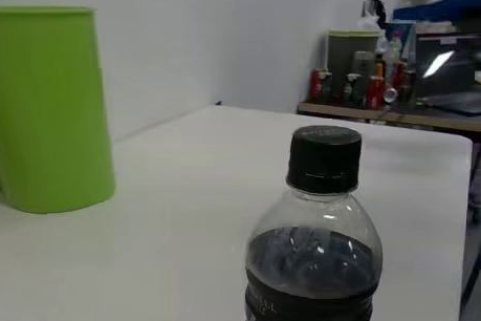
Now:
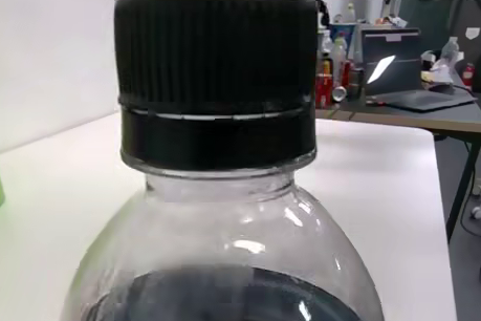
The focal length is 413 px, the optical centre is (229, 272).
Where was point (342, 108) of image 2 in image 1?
[392, 110]
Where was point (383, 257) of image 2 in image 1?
[411, 243]
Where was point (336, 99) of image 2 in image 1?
[387, 100]
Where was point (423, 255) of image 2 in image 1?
[444, 244]
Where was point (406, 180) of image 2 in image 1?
[439, 183]
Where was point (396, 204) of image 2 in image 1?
[428, 203]
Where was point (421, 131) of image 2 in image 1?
[462, 138]
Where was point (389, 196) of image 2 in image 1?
[423, 196]
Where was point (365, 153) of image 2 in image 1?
[407, 158]
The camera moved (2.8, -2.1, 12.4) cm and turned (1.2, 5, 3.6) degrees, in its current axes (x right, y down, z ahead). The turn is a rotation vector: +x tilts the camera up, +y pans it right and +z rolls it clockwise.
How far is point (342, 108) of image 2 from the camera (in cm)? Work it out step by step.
Same point in image 1: (392, 110)
Lens distortion: small
Without the rotation = (392, 110) rotated by (-1.2, -5, -3.6) degrees = (341, 116)
Parallax in y = 116 - 108 = 8 px, too small to triangulate
Estimated depth ≈ 149.5 cm
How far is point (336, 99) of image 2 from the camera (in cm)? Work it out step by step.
Same point in image 1: (387, 100)
Lens distortion: small
Without the rotation = (387, 100) rotated by (-1.2, -5, -3.6) degrees = (335, 107)
Parallax in y = 107 - 99 = 8 px, too small to triangulate
Estimated depth ≈ 154.9 cm
